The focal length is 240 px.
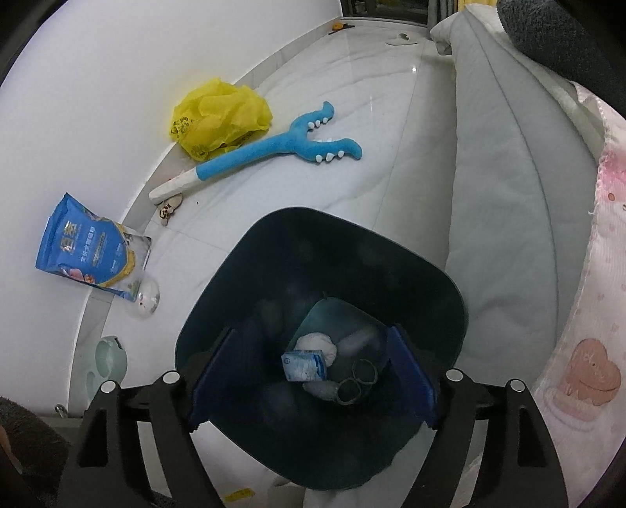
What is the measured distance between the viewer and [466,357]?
0.442 ft

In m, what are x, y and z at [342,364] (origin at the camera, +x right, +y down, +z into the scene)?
(0.055, 0.185, 0.415)

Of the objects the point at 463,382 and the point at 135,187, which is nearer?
the point at 463,382

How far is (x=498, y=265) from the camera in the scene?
130 mm

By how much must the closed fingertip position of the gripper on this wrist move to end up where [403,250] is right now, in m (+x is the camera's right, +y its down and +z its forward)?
(0.075, -0.048, 0.063)

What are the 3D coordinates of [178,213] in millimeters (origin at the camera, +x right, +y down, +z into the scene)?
(-417, -158, 655)

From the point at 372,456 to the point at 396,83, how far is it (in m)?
1.09

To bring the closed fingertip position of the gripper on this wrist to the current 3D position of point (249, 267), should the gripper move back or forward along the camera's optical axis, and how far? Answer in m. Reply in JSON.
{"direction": "forward", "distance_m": 0.117}

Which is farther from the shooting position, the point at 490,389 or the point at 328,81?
the point at 328,81

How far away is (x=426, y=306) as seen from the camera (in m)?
0.22

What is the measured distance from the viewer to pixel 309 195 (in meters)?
0.58

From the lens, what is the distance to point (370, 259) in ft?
0.77

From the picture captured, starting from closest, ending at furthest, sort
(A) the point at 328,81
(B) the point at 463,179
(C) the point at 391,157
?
(B) the point at 463,179 < (C) the point at 391,157 < (A) the point at 328,81

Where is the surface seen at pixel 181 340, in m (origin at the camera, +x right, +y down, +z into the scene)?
(-0.128, 0.076, 0.203)

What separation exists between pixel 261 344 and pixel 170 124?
0.76 m

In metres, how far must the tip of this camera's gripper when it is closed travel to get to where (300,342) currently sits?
0.31

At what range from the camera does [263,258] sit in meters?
0.26

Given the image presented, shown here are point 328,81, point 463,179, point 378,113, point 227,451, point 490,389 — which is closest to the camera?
point 490,389

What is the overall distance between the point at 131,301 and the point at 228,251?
378mm

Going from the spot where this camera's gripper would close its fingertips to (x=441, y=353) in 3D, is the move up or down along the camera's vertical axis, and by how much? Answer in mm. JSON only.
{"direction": "down", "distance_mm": 39}

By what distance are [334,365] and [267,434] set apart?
0.772 feet

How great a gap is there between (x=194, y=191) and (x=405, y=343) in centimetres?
75.8

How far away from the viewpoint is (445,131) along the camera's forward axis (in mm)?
581

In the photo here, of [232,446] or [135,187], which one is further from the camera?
[135,187]

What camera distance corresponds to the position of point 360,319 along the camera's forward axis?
1.446 ft

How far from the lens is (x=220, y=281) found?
0.22m

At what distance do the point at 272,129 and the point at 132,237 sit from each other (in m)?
0.56
